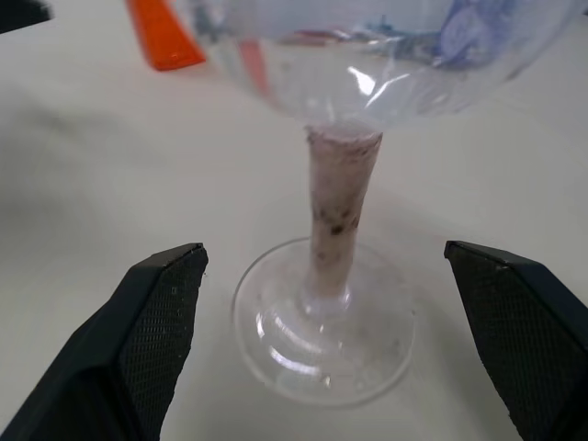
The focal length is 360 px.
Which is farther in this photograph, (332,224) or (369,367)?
(369,367)

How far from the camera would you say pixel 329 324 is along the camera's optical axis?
130 mm

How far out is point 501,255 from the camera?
0.082 m

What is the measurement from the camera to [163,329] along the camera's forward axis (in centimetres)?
7.2

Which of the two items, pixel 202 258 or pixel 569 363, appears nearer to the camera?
pixel 569 363

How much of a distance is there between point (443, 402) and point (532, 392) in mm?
47

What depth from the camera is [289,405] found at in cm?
10.8

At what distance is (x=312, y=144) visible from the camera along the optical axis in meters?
0.075

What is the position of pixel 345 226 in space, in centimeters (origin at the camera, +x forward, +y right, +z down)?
(9.1, 1.4, 0.2)

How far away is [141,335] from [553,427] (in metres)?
0.072

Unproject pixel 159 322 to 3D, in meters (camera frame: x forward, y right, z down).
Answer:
(0.070, -0.025, 0.020)

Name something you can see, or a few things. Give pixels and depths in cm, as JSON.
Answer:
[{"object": "stem", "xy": [340, 203], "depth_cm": 8.4}]

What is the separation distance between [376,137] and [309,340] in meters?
0.079

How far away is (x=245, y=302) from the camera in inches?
5.35

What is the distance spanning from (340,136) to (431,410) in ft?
0.283

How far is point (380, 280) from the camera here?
140 millimetres

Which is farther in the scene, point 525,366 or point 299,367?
point 299,367

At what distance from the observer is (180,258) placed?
0.282 ft
